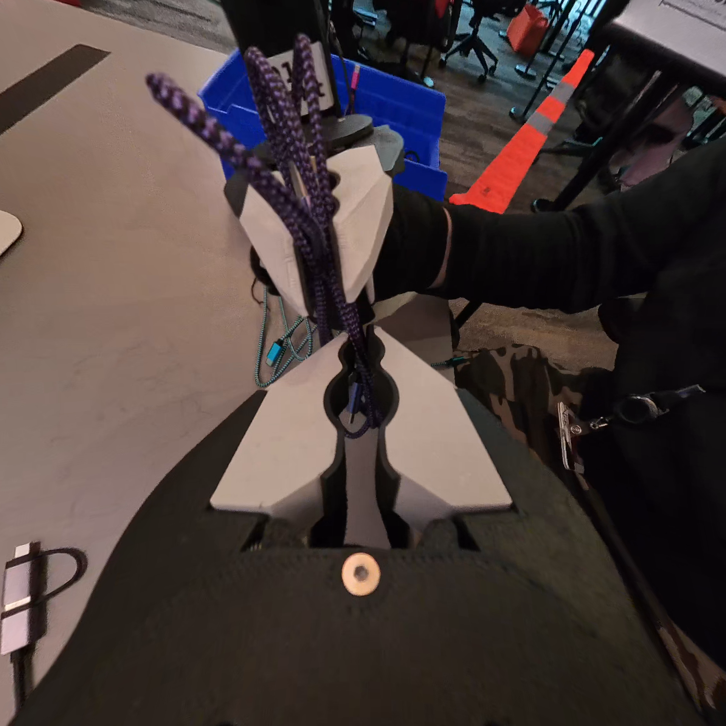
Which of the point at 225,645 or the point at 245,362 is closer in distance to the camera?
the point at 225,645

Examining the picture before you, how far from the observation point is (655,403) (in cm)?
26.8

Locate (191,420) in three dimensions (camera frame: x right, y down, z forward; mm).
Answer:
(-148, 50, 263)

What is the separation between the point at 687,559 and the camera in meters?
0.25

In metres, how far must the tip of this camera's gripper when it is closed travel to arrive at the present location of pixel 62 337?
0.29

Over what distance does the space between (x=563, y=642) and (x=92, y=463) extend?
0.30 metres

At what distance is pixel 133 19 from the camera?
197.4cm

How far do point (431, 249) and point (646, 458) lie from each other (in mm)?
268

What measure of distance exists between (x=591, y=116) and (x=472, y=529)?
2.78m

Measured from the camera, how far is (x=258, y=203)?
0.418ft

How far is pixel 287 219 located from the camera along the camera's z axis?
89mm

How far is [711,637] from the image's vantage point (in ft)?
0.79

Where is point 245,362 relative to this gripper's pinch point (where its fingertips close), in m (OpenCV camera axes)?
(-0.116, 0.015, 0.148)

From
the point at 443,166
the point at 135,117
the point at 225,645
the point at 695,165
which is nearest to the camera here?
the point at 225,645

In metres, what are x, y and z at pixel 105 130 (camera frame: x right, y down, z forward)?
(-0.344, -0.311, 0.407)

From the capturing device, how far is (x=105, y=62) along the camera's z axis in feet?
1.57

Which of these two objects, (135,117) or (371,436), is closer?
(371,436)

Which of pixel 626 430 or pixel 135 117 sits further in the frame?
pixel 135 117

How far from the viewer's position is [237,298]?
13.07 inches

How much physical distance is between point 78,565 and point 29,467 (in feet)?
0.27

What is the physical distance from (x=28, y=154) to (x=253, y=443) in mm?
535

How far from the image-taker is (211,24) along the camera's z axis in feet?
7.18

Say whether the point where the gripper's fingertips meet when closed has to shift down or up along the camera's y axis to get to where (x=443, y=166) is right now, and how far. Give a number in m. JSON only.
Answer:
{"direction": "up", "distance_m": 1.251}

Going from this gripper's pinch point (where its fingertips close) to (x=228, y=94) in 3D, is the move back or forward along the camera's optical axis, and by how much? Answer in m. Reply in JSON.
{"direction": "forward", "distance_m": 0.214}

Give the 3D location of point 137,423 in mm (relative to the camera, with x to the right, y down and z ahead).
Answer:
(-188, 50, 253)

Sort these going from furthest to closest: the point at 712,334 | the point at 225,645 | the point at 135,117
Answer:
1. the point at 135,117
2. the point at 712,334
3. the point at 225,645

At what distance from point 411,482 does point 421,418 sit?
2.1 centimetres
